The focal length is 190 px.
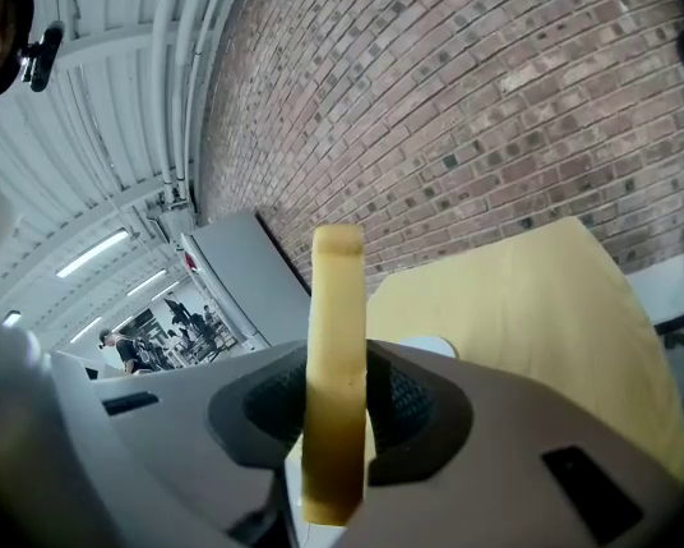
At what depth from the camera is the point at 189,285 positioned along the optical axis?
189.50 inches

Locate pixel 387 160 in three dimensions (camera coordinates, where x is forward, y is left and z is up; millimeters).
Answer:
(671, -181, 444)

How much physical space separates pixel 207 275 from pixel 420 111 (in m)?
1.549

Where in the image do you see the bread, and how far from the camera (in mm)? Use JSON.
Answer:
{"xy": [334, 364], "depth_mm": 85}

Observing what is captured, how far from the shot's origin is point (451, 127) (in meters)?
0.468

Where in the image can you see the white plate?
[429, 346]

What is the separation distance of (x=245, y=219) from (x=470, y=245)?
1554 millimetres

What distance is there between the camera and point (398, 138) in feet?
1.939

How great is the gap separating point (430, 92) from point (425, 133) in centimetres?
13.9

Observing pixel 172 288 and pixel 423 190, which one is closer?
pixel 423 190

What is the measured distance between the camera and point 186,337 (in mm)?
4277

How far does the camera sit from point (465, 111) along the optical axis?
412 millimetres

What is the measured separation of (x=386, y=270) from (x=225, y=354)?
4.932m

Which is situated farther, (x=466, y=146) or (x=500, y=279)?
(x=466, y=146)

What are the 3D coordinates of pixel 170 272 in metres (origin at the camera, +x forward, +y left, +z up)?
(4.584, 5.032, -0.096)

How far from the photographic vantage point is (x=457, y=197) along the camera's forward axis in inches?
23.63

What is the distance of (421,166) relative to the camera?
60.9 centimetres

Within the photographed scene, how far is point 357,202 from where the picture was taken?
0.883 metres

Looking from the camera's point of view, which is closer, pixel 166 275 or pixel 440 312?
pixel 440 312
